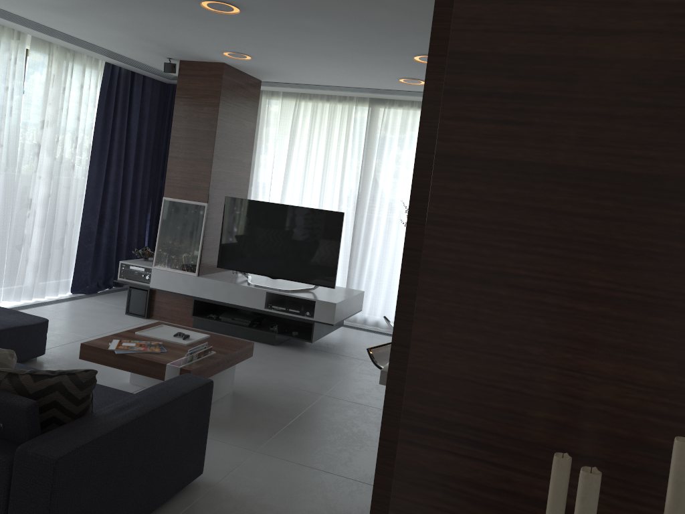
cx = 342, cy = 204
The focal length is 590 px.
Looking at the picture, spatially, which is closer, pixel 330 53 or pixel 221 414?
pixel 221 414

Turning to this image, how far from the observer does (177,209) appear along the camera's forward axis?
573 centimetres

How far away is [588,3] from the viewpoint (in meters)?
0.67

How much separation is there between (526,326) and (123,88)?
22.4 feet

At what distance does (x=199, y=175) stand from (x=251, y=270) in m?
1.04

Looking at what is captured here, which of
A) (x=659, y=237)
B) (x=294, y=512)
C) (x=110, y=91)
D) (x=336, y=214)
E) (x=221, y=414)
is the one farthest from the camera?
(x=110, y=91)

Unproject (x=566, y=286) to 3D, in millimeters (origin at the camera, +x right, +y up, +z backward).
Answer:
(253, -93, -668)

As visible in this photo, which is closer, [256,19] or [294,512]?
[294,512]

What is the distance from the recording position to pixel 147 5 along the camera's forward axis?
3.95m

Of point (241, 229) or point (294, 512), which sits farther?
point (241, 229)

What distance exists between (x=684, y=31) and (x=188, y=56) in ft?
17.6

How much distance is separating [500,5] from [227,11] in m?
3.44

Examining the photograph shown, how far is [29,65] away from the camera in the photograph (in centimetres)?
555

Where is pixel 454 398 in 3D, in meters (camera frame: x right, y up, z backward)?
(0.13, -0.23, -0.70)

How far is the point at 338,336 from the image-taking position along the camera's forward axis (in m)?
6.05

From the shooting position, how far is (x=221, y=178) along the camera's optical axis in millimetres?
5831

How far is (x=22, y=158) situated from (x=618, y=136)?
5.97 meters

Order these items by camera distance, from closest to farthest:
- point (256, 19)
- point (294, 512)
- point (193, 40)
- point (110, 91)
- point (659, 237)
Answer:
1. point (659, 237)
2. point (294, 512)
3. point (256, 19)
4. point (193, 40)
5. point (110, 91)

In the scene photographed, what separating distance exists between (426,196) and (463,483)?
5.81ft

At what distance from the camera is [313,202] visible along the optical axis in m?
6.93

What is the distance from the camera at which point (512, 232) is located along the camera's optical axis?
0.69m

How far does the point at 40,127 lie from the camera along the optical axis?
18.7ft

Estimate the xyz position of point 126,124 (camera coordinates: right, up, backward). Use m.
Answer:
(-2.50, 0.92, -6.81)
